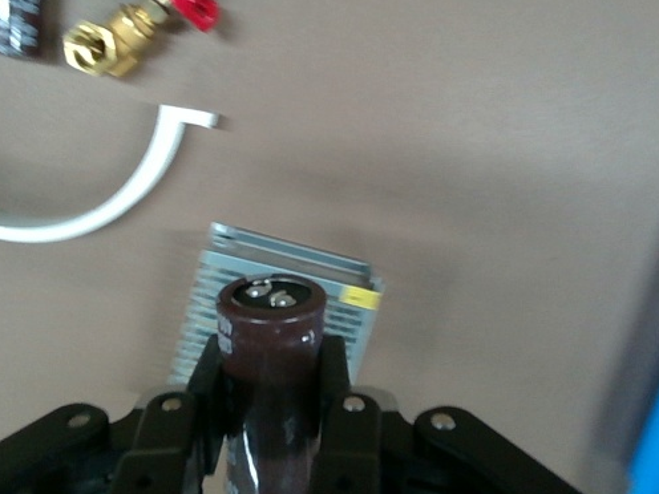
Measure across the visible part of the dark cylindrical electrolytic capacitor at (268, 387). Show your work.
True size ≈ 2.4 cm
Edges: (227, 387), (316, 387)
Size in the image = 316 − 227 = 89 px
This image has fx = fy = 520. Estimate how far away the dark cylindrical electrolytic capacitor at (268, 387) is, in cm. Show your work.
Distance = focal length × true size ÷ size in the image = 520 × 2.4 ÷ 89 = 14.0 cm
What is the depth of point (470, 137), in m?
0.314
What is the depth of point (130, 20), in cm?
25.8
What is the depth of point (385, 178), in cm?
31.4
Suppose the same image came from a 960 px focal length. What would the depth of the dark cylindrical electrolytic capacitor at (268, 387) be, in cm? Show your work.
Distance = focal length × true size ÷ size in the image = 960 × 2.4 ÷ 89 = 25.9 cm
